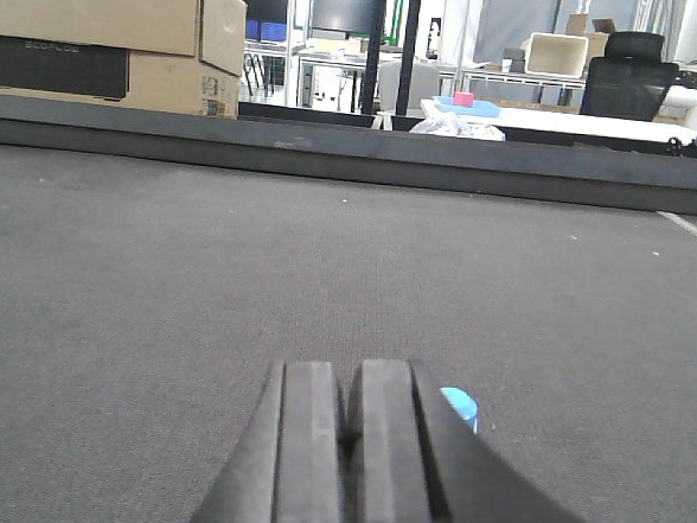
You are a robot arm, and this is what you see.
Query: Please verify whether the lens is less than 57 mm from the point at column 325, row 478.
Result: No.
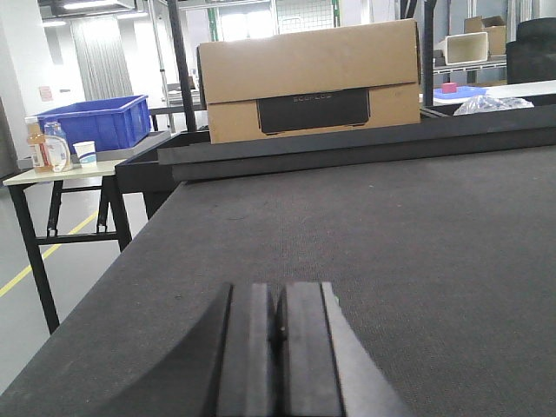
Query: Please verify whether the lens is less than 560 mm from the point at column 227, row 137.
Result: No.
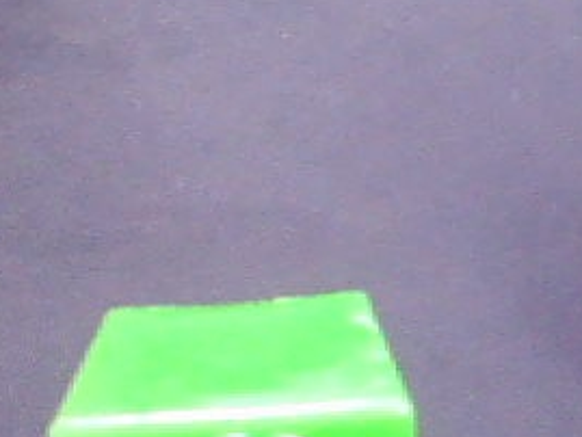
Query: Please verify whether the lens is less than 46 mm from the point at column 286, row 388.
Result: No.
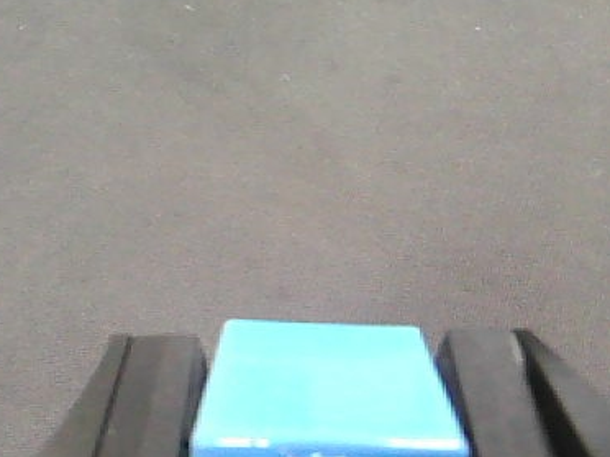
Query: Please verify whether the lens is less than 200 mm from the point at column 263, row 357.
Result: Yes.
